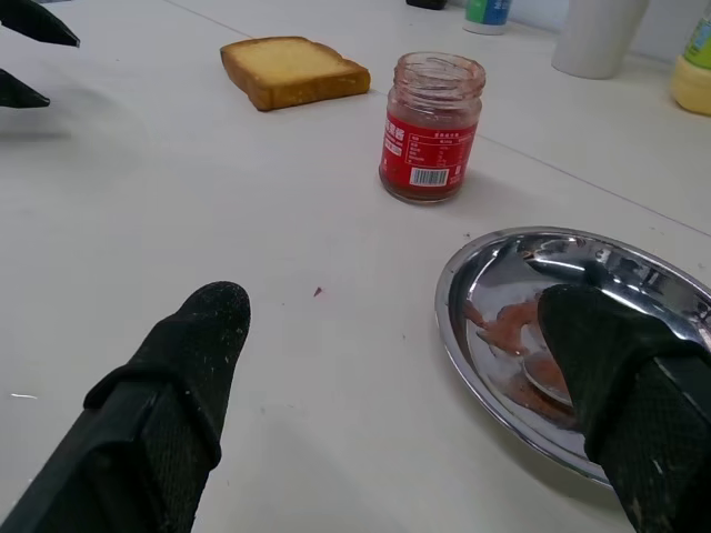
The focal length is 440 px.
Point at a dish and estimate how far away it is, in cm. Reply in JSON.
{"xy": [457, 334], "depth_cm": 19.0}
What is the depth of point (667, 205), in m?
0.319
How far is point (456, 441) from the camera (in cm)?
17.3
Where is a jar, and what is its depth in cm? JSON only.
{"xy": [431, 127], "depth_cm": 26.1}
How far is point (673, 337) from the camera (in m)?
0.068
